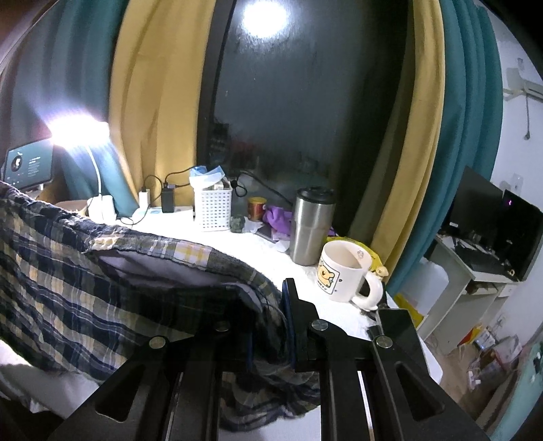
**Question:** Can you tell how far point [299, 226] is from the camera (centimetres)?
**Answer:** 41.5

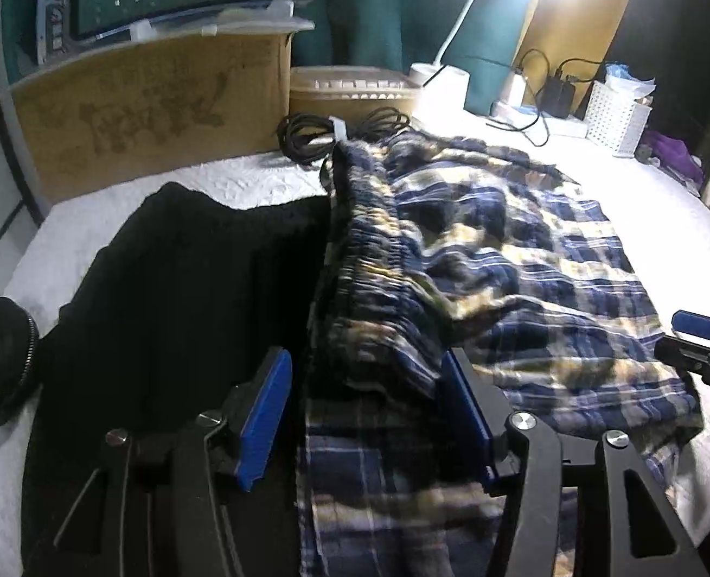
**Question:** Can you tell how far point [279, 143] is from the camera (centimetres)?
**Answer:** 26.9

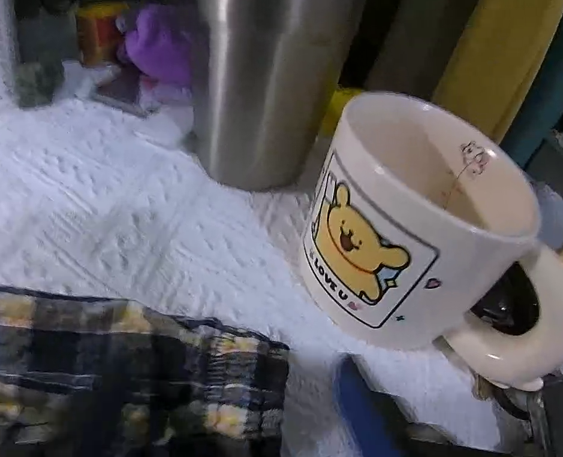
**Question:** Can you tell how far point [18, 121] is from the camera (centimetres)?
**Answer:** 21.5

